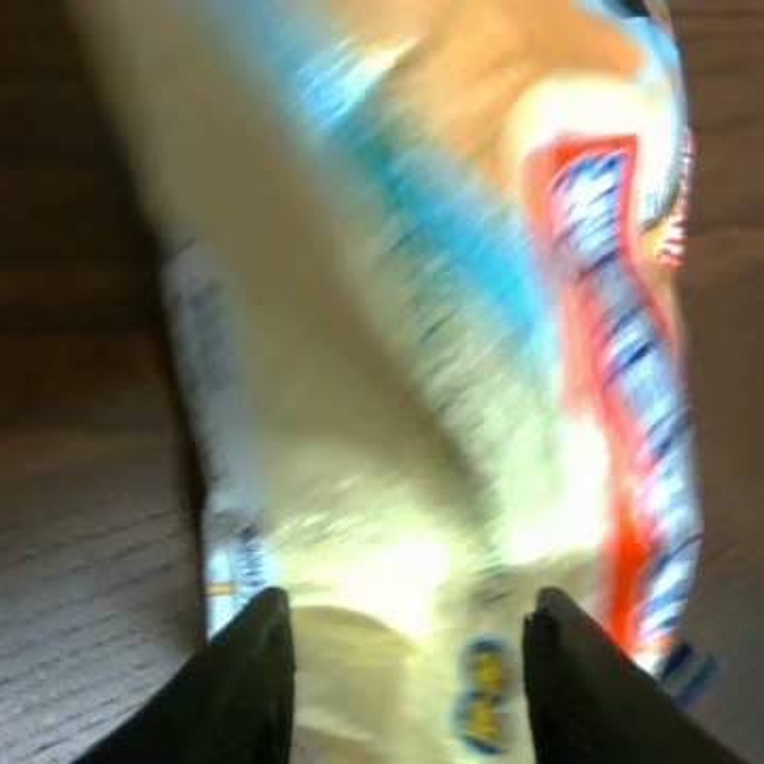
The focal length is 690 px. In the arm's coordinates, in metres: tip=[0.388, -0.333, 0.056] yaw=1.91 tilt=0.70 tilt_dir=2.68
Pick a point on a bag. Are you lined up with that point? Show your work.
Bag: at (442, 319)
Going straight down, the gripper lands at: (330, 588)
Gap right in the picture ≈ 0.008 m
Gap up in the picture ≈ 0.044 m
Picture right, in the arm's axes = (cos(yaw), sin(yaw)) = (cos(1.91), sin(1.91)) = (-0.333, 0.943)
Picture up, in the arm's axes = (-sin(yaw), cos(yaw)) = (-0.943, -0.333)
Move = gap right × picture right + gap up × picture up = 0.008 × (-0.333, 0.943) + 0.044 × (-0.943, -0.333) = (-0.044, -0.007) m
New position = tip + move = (0.388, -0.333) + (-0.044, -0.007) = (0.344, -0.340) m
Distance to move = √((-0.044)² + (-0.007)²) = 0.045 m
Lined up (within 0.02 m)? 0.045 ≥ 0.02, so no
